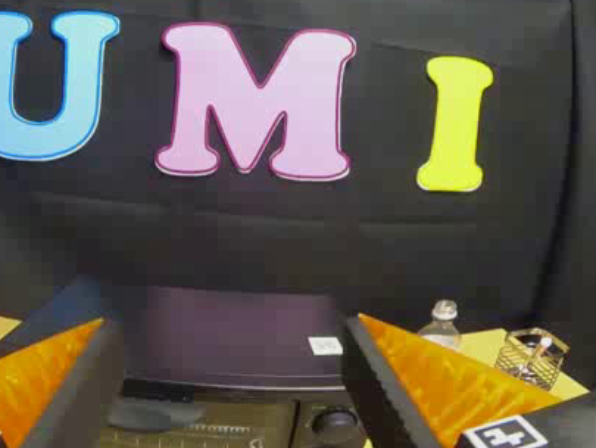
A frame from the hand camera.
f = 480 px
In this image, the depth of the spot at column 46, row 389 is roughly 98 millimetres.
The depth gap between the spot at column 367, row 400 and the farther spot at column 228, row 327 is 338 millimetres.
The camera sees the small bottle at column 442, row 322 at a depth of 576 millimetres.
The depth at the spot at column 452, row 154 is 942 millimetres.
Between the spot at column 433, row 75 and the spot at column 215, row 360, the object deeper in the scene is the spot at column 433, row 75.
